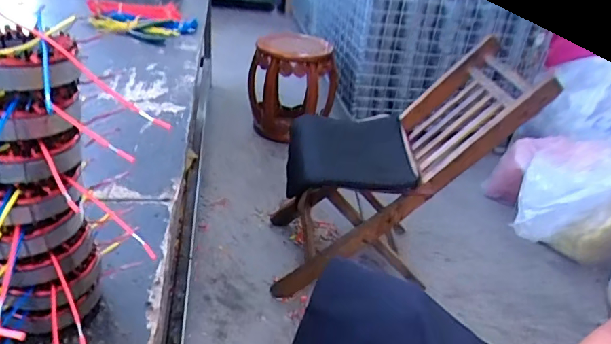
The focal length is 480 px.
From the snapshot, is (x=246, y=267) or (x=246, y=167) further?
(x=246, y=167)

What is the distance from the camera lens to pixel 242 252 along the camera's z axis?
1.35 meters

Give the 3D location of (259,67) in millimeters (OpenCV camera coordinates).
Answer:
(-165, -376, 1716)

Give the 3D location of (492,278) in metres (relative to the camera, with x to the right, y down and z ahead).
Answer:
(0.538, 0.306, 1.369)

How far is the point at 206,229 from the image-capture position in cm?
138.4

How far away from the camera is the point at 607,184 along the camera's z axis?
1.39 metres

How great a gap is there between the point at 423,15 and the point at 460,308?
3.316 feet

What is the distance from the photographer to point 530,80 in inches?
70.73

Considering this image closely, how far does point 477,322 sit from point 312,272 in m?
0.45

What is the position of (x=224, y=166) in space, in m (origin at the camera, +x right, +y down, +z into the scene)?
(-0.296, -0.019, 1.737)

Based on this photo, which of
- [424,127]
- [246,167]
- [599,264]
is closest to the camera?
[424,127]

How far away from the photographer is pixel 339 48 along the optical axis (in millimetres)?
1804

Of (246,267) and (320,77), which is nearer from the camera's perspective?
(246,267)

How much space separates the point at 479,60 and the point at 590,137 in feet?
2.23

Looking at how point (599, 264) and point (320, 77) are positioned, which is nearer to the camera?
point (599, 264)

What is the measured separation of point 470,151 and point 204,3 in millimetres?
1237

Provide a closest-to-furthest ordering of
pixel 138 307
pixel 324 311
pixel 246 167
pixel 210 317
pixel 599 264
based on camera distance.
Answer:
pixel 138 307 < pixel 324 311 < pixel 210 317 < pixel 599 264 < pixel 246 167

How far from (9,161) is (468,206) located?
1555 mm

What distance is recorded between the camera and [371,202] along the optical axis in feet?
3.88

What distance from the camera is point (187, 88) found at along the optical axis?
0.95 meters

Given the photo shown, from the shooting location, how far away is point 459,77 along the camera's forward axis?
1.25 metres

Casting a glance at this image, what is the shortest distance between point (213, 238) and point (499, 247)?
883 mm

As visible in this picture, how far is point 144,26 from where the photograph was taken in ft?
4.02
